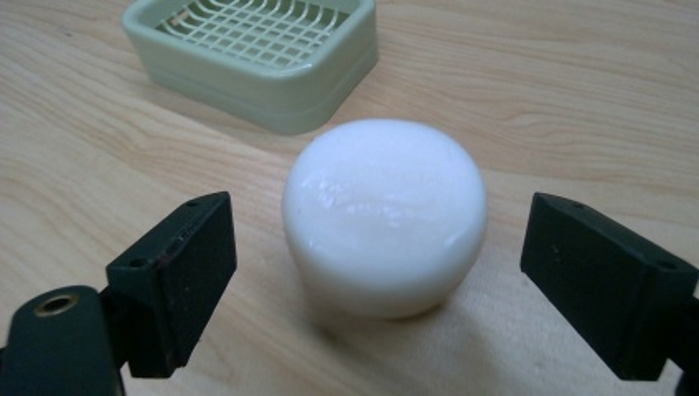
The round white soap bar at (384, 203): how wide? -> 2.3 inches
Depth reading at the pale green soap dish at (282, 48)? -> 7.5 inches
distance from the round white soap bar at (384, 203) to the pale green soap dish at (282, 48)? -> 4.9 inches
